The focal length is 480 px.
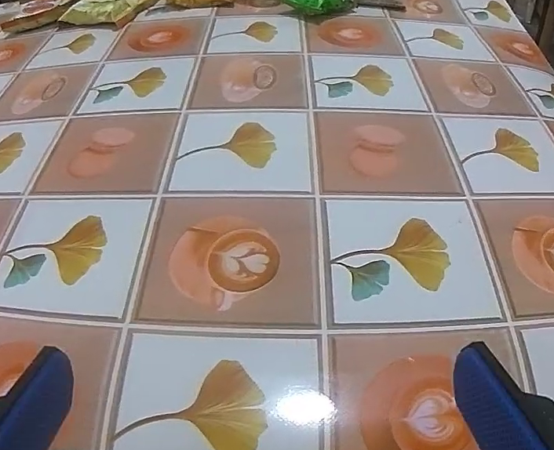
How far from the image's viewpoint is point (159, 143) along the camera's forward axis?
34.4 centimetres

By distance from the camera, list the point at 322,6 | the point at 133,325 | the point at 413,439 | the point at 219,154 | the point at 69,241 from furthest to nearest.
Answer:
the point at 322,6
the point at 219,154
the point at 69,241
the point at 133,325
the point at 413,439

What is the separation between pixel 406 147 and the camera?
0.34 meters

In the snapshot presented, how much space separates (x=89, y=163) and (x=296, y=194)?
151mm

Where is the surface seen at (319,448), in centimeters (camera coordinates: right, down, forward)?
(1.9, 9.7, 19.5)

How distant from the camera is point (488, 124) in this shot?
36.0 cm

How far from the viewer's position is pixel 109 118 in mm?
368

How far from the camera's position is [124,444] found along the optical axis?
19.5 cm

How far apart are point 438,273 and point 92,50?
40.9cm

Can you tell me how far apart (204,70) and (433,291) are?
0.28 meters

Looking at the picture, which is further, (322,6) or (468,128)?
(322,6)

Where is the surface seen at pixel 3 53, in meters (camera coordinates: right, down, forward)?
(-0.321, -0.202, 0.479)

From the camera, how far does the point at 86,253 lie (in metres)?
0.27

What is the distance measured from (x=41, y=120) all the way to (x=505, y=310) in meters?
0.38

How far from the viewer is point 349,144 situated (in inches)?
13.33

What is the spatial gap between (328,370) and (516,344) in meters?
0.10

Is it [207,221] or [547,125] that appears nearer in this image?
[207,221]

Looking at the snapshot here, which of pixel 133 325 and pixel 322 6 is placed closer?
pixel 133 325

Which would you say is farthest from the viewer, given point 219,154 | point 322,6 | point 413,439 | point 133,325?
point 322,6

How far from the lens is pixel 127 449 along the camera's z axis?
193mm

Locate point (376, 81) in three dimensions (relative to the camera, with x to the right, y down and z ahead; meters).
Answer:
(0.086, -0.124, 0.400)

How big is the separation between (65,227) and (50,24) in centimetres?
37.9

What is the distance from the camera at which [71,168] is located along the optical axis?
32.6 cm
